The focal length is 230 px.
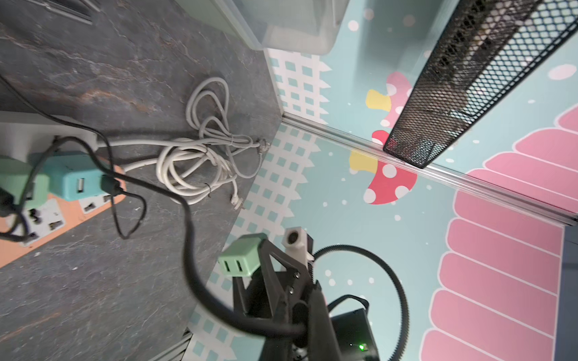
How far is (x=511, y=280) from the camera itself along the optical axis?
61.6cm

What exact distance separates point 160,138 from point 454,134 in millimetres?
427

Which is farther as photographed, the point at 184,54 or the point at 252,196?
the point at 252,196

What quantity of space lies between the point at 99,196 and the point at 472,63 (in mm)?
420

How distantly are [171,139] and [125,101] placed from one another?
0.090 m

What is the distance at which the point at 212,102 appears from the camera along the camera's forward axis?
0.429 meters

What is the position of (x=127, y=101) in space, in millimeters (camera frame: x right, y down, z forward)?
(-198, -92, 288)

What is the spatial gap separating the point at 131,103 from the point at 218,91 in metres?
0.171

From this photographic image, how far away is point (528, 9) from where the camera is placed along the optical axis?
0.523 ft

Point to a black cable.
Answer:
(190,253)

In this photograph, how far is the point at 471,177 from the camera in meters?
0.689

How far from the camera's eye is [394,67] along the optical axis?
477 millimetres

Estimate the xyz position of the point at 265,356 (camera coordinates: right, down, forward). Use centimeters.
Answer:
(-0.6, 4.6, 6.3)

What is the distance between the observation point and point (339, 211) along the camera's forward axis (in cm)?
74.7

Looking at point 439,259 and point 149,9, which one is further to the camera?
point 439,259

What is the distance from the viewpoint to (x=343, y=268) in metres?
0.690

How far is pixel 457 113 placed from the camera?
27.6 cm

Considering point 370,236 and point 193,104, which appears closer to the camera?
point 193,104
